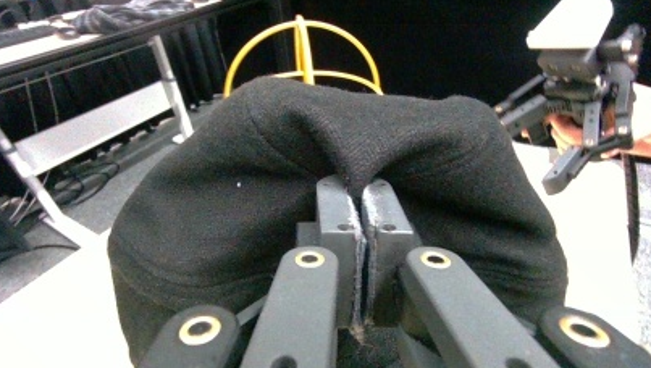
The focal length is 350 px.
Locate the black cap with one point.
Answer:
(333, 168)

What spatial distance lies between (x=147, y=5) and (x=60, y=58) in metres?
0.41

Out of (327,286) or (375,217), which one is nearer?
(327,286)

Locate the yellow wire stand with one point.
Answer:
(302, 52)

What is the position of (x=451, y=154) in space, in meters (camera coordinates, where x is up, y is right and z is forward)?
(0.008, 0.035, 0.097)

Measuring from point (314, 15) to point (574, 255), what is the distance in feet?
4.95

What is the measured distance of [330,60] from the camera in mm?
1686

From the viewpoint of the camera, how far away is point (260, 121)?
0.326 feet

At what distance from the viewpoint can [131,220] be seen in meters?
0.12

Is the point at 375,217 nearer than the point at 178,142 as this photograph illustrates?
Yes

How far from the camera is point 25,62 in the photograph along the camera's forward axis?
870mm

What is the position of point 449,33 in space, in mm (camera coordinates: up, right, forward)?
(581, 478, 1345)

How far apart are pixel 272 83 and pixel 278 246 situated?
5.4 cm

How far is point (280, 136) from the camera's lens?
101mm

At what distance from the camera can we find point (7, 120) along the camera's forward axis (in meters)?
1.48

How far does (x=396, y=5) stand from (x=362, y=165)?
4.916ft

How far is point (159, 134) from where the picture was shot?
2150 millimetres

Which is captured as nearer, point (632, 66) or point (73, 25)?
point (632, 66)

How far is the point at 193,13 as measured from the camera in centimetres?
122.4
